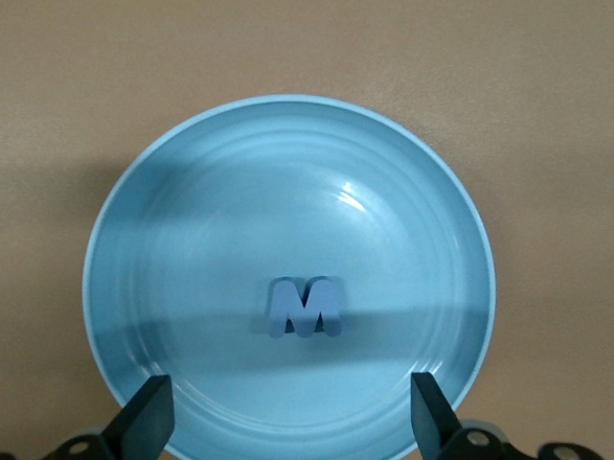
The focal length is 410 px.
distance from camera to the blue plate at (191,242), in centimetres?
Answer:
21.1
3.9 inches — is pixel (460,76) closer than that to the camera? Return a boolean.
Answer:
false
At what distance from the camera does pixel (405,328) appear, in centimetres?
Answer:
21.7
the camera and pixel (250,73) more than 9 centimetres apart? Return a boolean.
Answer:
true
